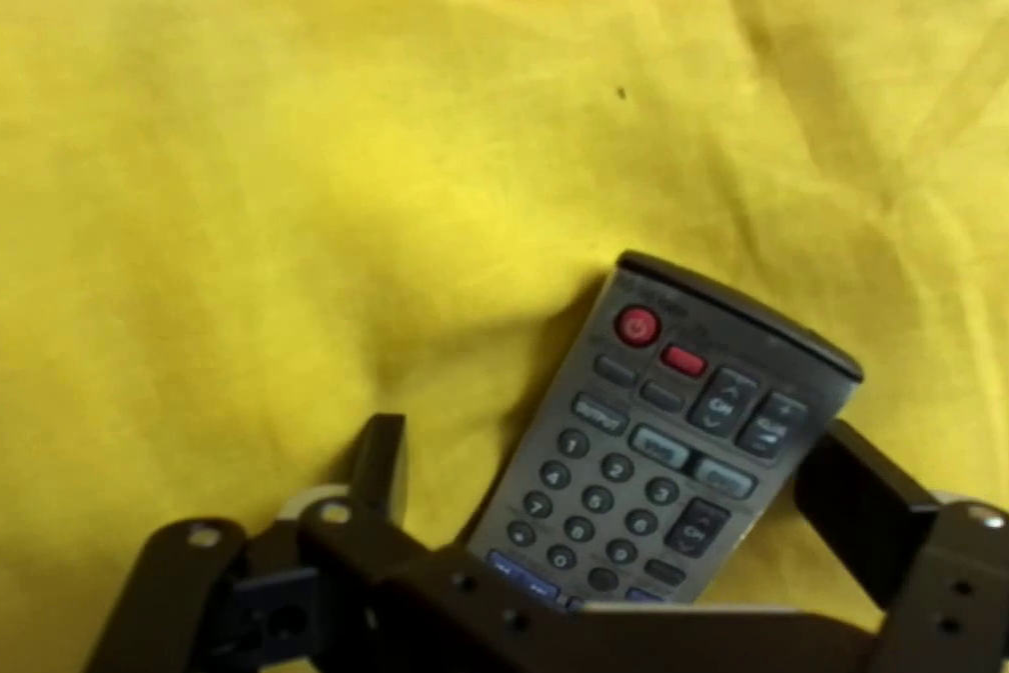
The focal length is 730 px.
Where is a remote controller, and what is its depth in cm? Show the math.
Pixel: (665, 440)
Endpoints: (546, 394), (763, 512)
Size in pixels = √((763 − 546)² + (512 − 394)²) = 247 px
Physical size ≈ 5.1 cm
Depth = focal length × physical size / size in pixels = 730 × 5.1 / 247 = 15.1 cm
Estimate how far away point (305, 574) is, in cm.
11.1
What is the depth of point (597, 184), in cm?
15.5
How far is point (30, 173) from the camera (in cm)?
10.6
